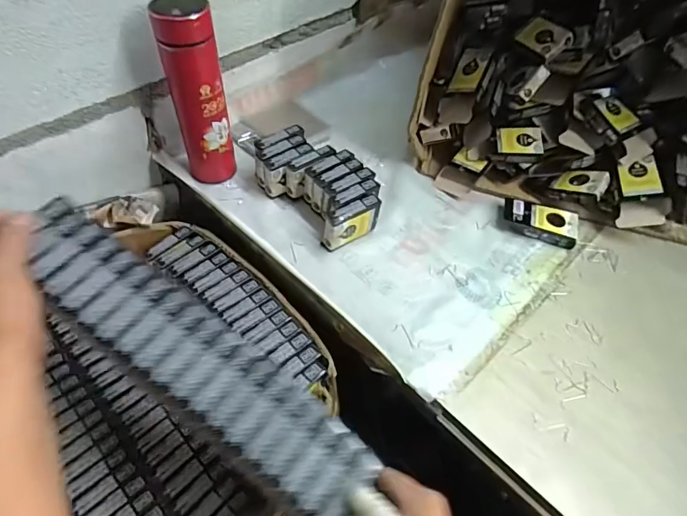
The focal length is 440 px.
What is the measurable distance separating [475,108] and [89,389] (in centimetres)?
61.3

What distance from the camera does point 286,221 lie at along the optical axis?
57.8 cm

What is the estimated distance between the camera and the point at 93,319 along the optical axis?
13.11 inches

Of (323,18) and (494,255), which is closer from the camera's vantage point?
(494,255)

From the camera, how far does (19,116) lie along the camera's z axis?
18.37 inches

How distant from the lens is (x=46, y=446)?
1.000 feet

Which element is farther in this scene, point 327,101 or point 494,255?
point 327,101

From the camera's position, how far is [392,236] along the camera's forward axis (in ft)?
1.896

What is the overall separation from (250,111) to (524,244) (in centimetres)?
45.0

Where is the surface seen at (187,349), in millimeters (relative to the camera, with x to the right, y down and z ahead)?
(-123, 71, 342)

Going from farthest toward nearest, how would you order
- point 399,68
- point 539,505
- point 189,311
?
1. point 399,68
2. point 539,505
3. point 189,311

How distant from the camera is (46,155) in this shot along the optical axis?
507 millimetres

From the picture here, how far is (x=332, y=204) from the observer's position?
53.2 cm

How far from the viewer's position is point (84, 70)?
0.485 meters

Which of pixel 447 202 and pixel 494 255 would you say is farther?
pixel 447 202

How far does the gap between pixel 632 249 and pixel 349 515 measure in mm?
526

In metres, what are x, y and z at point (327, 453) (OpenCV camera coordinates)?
(-0.012, 0.151, 0.339)

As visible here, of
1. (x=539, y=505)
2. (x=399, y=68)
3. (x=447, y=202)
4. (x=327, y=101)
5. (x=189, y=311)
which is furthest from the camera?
(x=399, y=68)

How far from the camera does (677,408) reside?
472mm

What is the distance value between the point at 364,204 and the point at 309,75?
0.322 metres

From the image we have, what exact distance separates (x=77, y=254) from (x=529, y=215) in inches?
21.01

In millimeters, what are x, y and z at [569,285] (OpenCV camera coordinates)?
(286, 35, 561)

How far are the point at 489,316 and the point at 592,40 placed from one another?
415 millimetres
